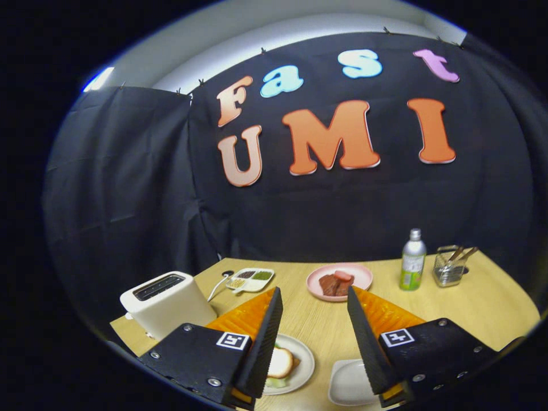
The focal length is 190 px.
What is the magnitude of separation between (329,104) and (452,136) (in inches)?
20.67

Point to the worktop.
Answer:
[491, 308]

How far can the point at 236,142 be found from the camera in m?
0.939

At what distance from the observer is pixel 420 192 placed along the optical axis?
51.9 cm

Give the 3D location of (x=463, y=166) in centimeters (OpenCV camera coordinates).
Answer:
(67.5, -18.1, 40.4)

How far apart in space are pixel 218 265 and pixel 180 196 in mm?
551

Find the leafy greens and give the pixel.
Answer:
[276, 382]

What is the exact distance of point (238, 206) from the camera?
3.266ft

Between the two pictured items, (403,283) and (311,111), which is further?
(311,111)

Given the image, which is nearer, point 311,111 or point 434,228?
point 434,228

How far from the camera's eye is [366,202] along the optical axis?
2.081ft

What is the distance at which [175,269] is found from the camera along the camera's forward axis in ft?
3.175

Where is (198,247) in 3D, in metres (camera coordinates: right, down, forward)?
(-0.479, 0.287, 1.081)

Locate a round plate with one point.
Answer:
[302, 365]

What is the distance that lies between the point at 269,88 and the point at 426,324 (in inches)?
42.07

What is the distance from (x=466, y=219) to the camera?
0.421 m

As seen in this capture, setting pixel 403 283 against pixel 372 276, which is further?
pixel 372 276

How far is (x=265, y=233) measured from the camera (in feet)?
3.024

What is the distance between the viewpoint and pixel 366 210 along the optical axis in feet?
2.101

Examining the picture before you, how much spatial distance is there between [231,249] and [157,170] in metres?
0.741

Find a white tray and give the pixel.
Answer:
[349, 382]
